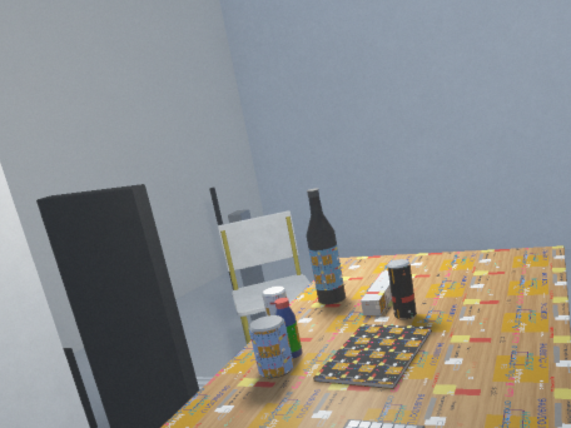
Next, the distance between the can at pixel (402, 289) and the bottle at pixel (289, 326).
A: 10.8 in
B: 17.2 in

A

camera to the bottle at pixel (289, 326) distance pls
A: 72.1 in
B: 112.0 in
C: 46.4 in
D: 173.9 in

C

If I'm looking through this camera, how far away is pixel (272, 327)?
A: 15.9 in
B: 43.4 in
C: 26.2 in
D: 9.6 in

B

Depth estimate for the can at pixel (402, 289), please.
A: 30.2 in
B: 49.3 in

B

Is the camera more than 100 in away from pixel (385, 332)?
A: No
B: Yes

A

